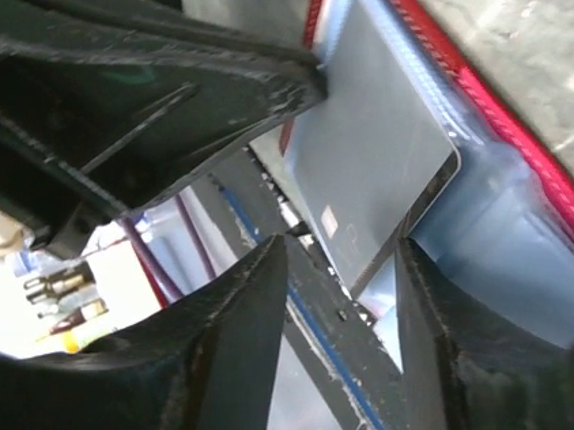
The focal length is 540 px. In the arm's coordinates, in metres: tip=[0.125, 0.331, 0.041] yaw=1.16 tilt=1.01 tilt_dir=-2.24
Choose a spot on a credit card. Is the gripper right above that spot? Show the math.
Credit card: pixel (370, 138)
Where the gripper would land: (384, 229)
Gap right in the picture ≈ -0.011 m
Gap up in the picture ≈ 0.025 m
Picture right, in the arm's axes = (cos(yaw), sin(yaw)) = (cos(1.16), sin(1.16)) = (0.399, 0.917)
Picture up, in the arm's axes = (-sin(yaw), cos(yaw)) = (-0.917, 0.399)
Move = gap right × picture right + gap up × picture up = -0.011 × (0.399, 0.917) + 0.025 × (-0.917, 0.399) = (-0.027, 0.000) m
Target = tip + move = (0.125, 0.331) + (-0.027, 0.000) = (0.098, 0.331) m
Distance to move = √((-0.027)² + 0.000²) = 0.027 m
Lined up (within 0.02 m)? 0.027 ≥ 0.02, so no
